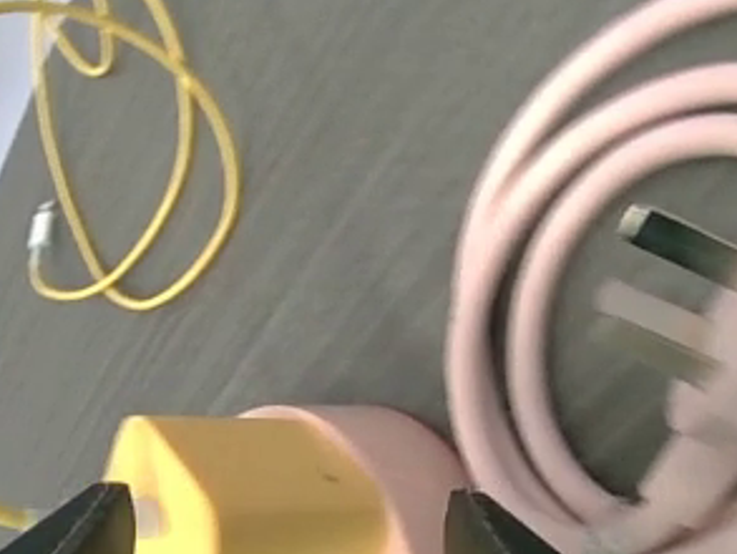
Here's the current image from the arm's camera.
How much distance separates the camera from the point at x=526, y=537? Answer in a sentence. From the lens, the point at x=526, y=537 is about 4.8 inches away.
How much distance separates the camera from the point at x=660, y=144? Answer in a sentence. From the lens, the point at x=660, y=144 is about 7.4 inches away.
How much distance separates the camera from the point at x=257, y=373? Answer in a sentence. From the lens, the point at x=257, y=373 is about 11.2 inches away.
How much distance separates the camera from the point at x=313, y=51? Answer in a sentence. From the lens, the point at x=313, y=51 is about 11.0 inches away.
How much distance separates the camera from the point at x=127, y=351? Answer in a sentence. From the lens, the point at x=127, y=351 is about 13.6 inches away.
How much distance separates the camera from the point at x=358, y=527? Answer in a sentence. From the lens, the point at x=358, y=527 is about 7.5 inches away.
